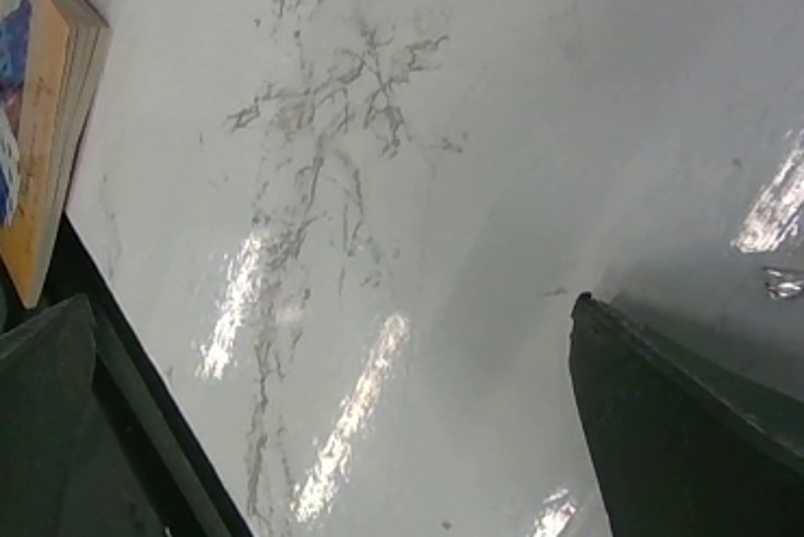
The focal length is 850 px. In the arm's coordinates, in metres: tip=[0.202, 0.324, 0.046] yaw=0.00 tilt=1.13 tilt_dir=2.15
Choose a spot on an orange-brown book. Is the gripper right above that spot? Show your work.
Orange-brown book: pixel (11, 44)
Going straight down, the gripper lands at: (473, 304)
Offset right in the image ≈ -0.234 m
Offset up in the image ≈ 0.086 m
Image right, in the arm's axes = (cos(yaw), sin(yaw)) = (cos(0.00), sin(0.00)) = (1.000, 0.000)
Image up, in the arm's axes = (-sin(yaw), cos(yaw)) = (0.000, 1.000)
Move = offset right × image right + offset up × image up = -0.234 × (1.000, 0.000) + 0.086 × (0.000, 1.000) = (-0.234, 0.086) m
New position = tip + move = (0.202, 0.324) + (-0.234, 0.086) = (-0.032, 0.410) m
Length of the move = √((-0.234)² + 0.086²) = 0.249 m
Lined up (within 0.02 m)? 0.249 ≥ 0.02, so no
